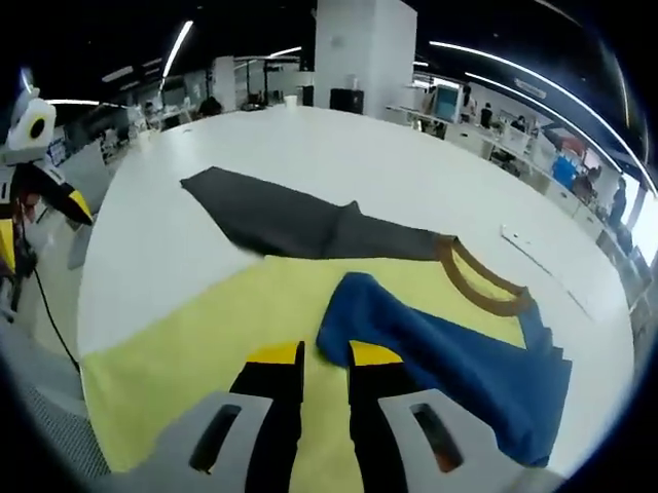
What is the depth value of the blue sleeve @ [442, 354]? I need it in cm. Around 13.2 centimeters
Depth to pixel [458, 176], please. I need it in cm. Around 44.3 centimeters
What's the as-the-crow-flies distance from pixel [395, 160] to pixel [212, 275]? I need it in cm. Around 44.9 centimeters
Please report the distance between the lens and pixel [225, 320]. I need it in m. Around 0.158 meters
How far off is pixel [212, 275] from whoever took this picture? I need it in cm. Around 19.5 centimeters
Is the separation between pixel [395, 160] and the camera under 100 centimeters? Yes
